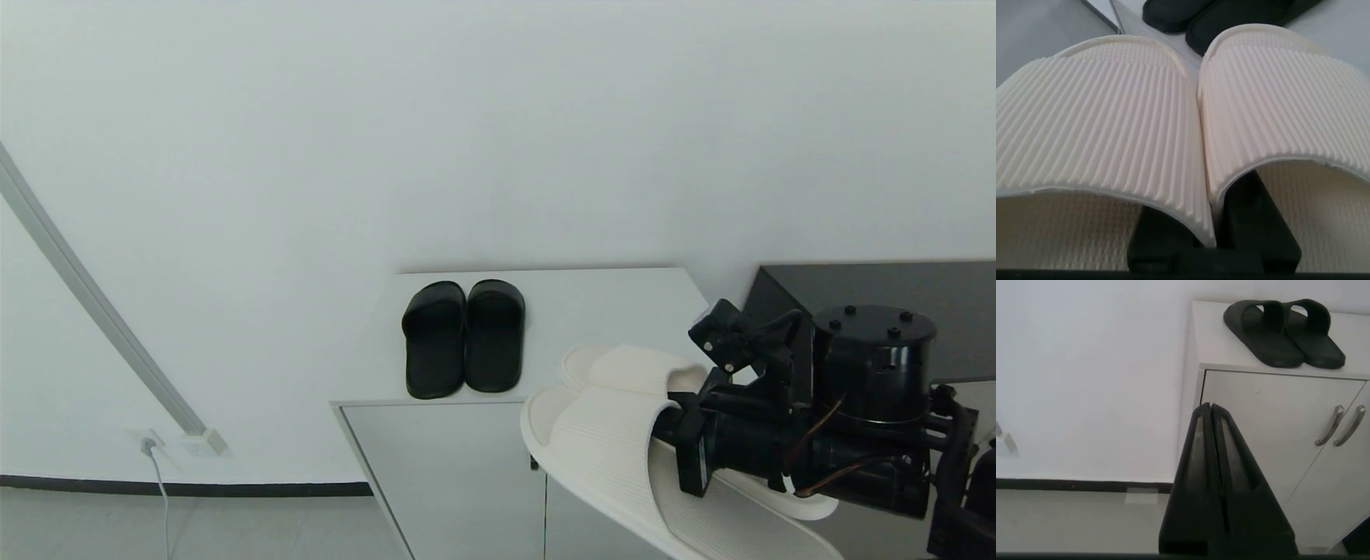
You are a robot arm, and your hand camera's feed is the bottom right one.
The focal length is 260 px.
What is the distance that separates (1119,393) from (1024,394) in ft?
0.945

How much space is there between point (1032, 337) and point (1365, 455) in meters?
0.871

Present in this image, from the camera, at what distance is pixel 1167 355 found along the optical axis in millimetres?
708

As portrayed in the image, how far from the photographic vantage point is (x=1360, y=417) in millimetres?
460

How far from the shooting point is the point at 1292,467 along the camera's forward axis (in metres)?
0.570

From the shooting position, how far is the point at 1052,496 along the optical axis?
1.075 meters

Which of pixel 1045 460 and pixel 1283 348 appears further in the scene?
pixel 1045 460

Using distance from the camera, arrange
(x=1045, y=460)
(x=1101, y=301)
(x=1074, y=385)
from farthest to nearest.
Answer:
1. (x=1045, y=460)
2. (x=1074, y=385)
3. (x=1101, y=301)

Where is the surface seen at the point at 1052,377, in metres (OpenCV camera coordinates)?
(-0.380, -0.126, 0.741)

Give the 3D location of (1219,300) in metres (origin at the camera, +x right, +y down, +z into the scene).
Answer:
(0.091, -0.301, 0.632)

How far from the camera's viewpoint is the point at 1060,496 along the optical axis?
1078mm

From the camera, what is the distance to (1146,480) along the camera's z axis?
1.080 meters

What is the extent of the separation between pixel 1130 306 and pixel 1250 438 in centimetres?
43.6

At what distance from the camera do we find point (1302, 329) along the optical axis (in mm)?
479

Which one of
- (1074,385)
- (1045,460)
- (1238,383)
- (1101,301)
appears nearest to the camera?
(1238,383)

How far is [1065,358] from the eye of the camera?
706 mm

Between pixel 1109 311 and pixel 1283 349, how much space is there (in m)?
0.443

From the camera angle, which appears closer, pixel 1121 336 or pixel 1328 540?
pixel 1121 336

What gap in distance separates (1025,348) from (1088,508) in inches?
26.80

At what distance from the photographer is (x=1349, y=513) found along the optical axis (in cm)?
74.0

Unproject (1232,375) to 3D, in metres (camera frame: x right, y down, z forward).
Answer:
(0.077, -0.069, 0.389)

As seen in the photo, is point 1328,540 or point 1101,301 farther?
point 1328,540

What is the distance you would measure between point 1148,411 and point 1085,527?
571 millimetres
